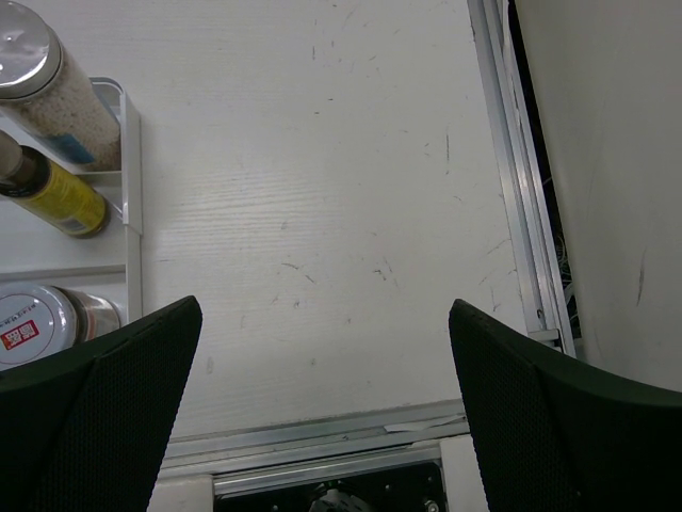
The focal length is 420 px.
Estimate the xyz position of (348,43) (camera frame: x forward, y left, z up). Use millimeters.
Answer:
(445, -8, 235)

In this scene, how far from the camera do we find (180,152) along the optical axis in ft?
1.31

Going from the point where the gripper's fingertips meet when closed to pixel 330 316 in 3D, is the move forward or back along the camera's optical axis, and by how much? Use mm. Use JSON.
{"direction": "forward", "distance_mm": 243}

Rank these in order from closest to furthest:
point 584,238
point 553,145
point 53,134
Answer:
1. point 53,134
2. point 584,238
3. point 553,145

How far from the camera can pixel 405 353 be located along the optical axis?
39.6 cm

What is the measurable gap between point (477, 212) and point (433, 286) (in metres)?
0.09

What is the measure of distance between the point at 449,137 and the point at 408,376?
0.823 ft

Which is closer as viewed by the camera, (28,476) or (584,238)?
(28,476)

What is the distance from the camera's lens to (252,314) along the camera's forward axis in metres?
0.38

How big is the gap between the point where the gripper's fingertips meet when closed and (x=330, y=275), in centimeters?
24.9

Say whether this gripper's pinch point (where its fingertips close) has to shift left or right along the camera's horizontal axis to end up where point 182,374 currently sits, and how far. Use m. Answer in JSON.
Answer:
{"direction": "left", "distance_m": 0.045}

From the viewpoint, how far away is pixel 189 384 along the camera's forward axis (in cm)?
36.4

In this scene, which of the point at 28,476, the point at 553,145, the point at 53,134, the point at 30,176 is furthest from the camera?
the point at 553,145

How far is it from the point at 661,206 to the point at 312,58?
14.23 inches

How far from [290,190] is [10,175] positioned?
0.22 m

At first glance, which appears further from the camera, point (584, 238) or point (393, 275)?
point (584, 238)

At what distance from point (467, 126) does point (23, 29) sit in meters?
0.38

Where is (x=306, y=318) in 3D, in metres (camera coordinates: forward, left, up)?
(0.388, 0.032, -0.052)

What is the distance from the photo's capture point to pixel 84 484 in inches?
3.32

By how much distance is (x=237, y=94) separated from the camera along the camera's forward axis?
1.368 ft

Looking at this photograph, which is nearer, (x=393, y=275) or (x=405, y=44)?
(x=393, y=275)

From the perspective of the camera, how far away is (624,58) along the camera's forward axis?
0.39m

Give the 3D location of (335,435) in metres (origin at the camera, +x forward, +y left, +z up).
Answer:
(0.380, 0.006, -0.158)

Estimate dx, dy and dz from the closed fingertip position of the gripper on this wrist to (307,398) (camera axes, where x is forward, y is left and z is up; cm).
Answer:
(22.7, 2.4, -10.6)

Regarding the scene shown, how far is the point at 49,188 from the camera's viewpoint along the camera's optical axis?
0.28 metres

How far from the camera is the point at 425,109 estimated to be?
0.45m

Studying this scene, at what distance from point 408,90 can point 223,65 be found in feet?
0.64
